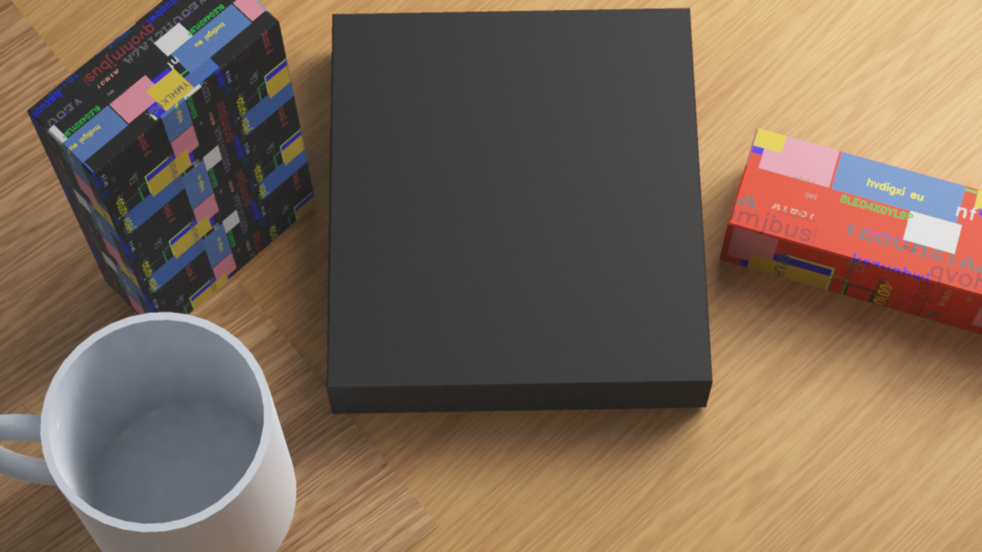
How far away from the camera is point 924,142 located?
0.910 m

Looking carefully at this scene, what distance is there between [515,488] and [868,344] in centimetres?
16.0

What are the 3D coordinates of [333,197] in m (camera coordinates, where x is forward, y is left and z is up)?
(0.866, 0.065, 0.032)

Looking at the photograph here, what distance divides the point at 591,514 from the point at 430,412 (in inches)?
3.09

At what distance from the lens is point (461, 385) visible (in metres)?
0.834

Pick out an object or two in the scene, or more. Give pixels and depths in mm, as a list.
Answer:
- box [180, 149]: 766 mm

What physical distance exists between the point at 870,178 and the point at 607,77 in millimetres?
118

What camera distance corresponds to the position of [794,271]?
2.872 feet

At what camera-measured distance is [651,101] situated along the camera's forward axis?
882 millimetres

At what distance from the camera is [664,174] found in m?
0.869

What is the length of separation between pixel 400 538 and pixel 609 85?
0.209m

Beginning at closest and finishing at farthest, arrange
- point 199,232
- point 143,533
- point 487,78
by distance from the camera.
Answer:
point 143,533, point 199,232, point 487,78

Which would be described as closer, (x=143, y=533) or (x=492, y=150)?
(x=143, y=533)

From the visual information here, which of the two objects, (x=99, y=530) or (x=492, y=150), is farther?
(x=492, y=150)

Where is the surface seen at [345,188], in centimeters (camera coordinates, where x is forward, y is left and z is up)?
(86.7, 6.0, 3.6)

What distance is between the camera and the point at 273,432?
30.18 inches

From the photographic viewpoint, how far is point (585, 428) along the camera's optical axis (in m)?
0.861

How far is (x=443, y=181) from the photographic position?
2.849 ft
